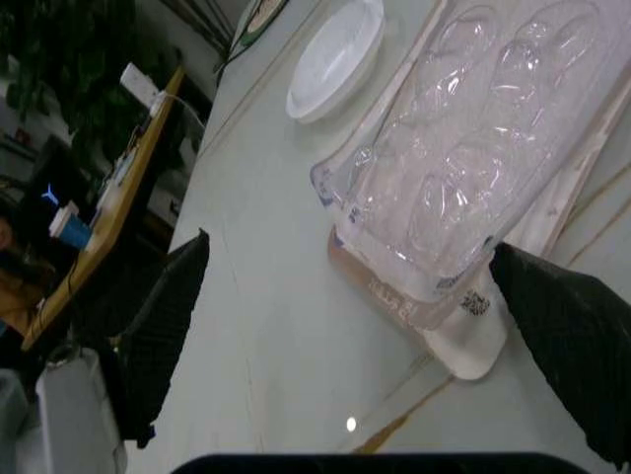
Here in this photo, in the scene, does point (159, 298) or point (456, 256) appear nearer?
point (159, 298)

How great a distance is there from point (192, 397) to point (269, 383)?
8.0cm

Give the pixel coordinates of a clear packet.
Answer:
(462, 167)

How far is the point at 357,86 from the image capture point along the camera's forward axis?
225mm

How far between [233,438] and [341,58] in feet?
0.719

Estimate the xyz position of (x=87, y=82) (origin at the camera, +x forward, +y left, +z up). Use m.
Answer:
(1.978, 1.404, 0.733)

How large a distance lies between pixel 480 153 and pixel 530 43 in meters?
0.042

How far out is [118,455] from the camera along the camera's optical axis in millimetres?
70

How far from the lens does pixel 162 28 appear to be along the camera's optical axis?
243.7cm

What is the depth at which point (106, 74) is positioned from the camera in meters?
2.044

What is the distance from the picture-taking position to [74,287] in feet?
3.699

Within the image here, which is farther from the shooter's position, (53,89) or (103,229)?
(53,89)

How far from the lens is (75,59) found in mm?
1985

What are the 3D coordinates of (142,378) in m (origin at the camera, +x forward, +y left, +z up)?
(0.079, 0.042, -0.026)

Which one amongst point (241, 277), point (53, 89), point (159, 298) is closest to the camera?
point (159, 298)

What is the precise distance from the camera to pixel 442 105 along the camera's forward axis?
0.156 meters

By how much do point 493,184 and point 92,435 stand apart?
13.6 centimetres

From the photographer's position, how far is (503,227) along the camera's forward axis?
11.3 cm
